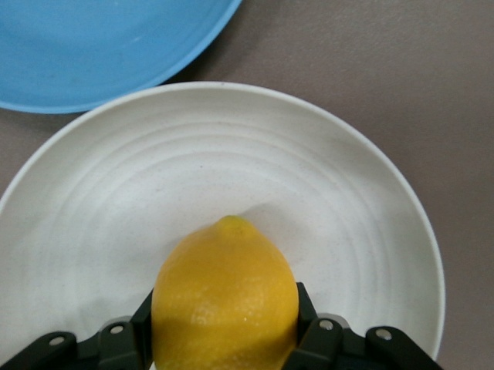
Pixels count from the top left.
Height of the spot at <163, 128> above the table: 0.018 m
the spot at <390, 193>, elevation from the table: 0.029 m
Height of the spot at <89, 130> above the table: 0.033 m
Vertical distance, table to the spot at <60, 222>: 0.019 m
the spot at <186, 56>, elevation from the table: 0.030 m
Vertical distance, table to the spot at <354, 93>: 0.000 m
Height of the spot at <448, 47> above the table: 0.000 m
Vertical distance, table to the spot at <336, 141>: 0.026 m
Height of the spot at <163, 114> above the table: 0.024 m
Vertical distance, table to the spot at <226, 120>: 0.017 m
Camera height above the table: 0.162 m
